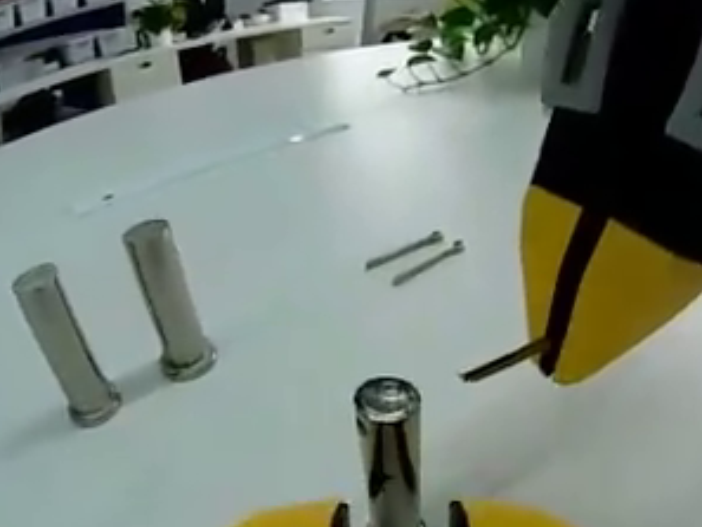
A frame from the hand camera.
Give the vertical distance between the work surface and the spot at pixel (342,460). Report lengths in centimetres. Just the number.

0.0

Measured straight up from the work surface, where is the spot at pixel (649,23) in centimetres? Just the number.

13.3

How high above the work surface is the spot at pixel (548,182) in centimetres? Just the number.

8.9

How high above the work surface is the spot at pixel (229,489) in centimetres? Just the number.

0.0

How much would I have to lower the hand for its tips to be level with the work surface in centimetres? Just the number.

2.4

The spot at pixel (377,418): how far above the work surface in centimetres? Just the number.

6.2

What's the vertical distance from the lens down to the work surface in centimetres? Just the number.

13.6

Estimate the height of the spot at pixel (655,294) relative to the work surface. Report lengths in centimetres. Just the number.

7.8

